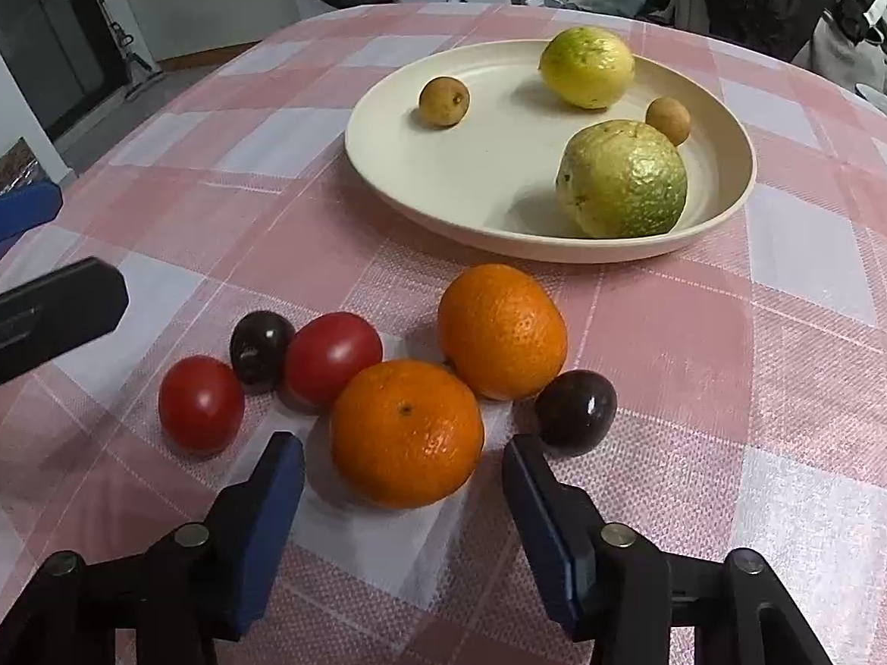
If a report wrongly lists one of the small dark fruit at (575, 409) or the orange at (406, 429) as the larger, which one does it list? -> the small dark fruit
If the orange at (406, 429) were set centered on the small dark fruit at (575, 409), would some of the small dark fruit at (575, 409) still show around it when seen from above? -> no
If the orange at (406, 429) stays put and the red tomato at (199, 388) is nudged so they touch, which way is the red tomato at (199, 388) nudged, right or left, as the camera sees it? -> right
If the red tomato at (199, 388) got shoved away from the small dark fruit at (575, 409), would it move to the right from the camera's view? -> no
